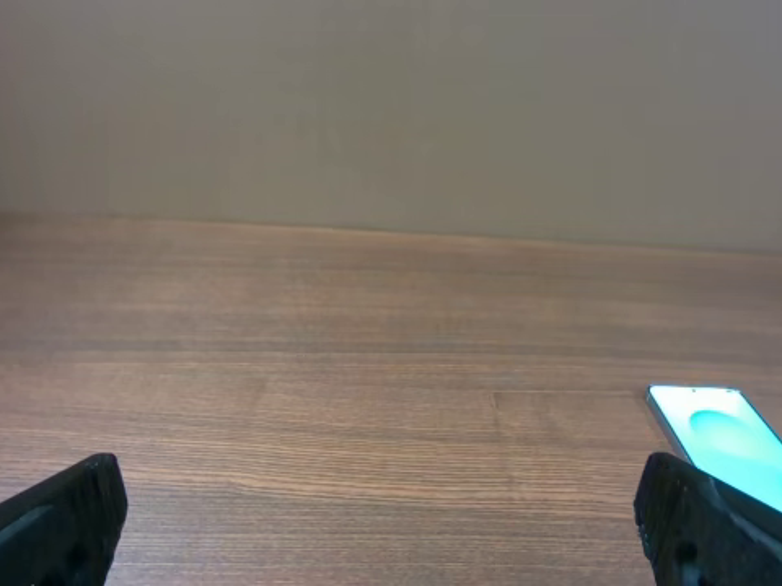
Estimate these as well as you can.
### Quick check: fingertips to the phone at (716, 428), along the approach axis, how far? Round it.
21 cm

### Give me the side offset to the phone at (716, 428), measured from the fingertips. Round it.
22 cm right

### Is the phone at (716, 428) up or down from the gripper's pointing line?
down

